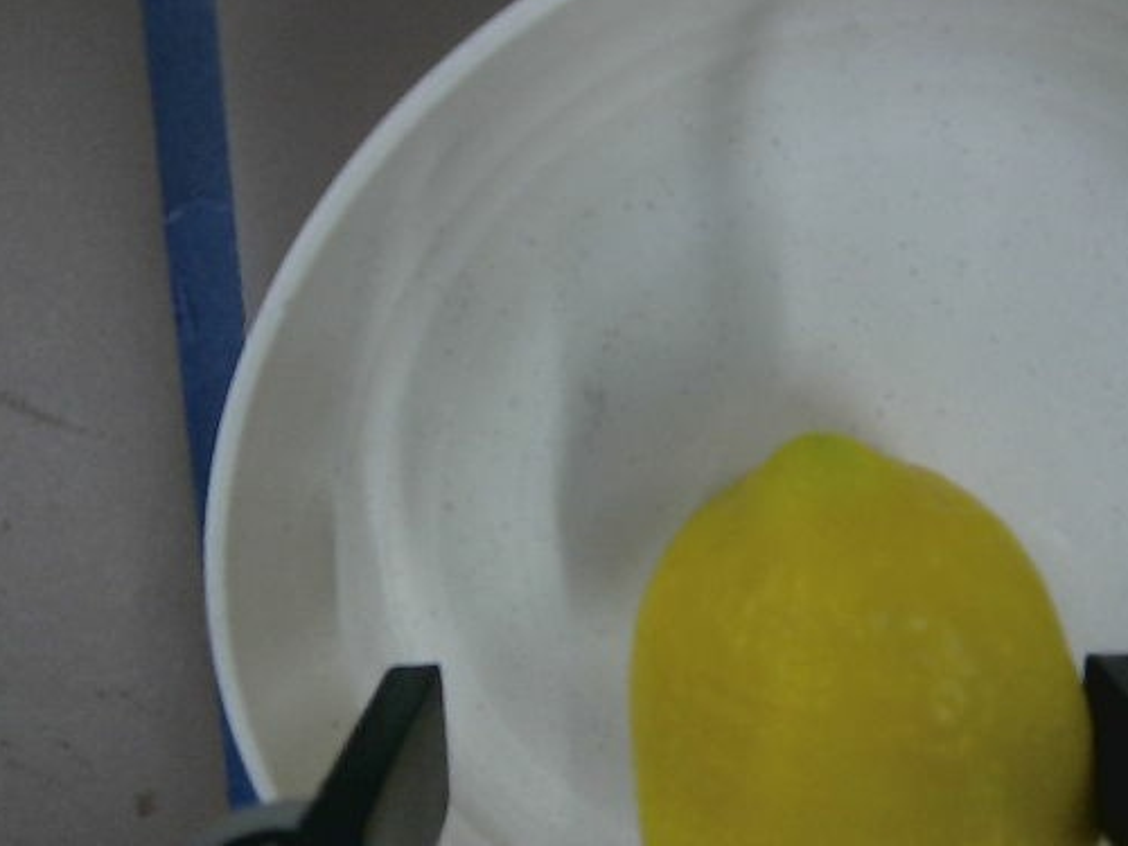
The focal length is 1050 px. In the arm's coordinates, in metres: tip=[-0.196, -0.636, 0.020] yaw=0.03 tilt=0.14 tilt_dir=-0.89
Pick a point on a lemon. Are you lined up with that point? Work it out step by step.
Lemon: at (856, 666)
Where the gripper would land: (742, 630)
Offset right in the picture: about 0.007 m
Offset up in the picture: about 0.023 m, ignoring height (the point only appears below the landing spot because of the viewpoint)
Picture right, in the arm's axes = (cos(yaw), sin(yaw)) = (cos(0.03), sin(0.03)) = (1.000, 0.030)
Picture up, in the arm's axes = (-sin(yaw), cos(yaw)) = (-0.030, 1.000)
Move = offset right * picture right + offset up * picture up = 0.007 * (1.000, 0.030) + 0.023 * (-0.030, 1.000) = (0.006, 0.023) m
Target = tip + move = (-0.196, -0.636) + (0.006, 0.023) = (-0.190, -0.613) m
Distance to move = sqrt(0.006^2 + 0.023^2) = 0.024 m
Lined up (within 0.02 m)? 0.024 >= 0.02, so no
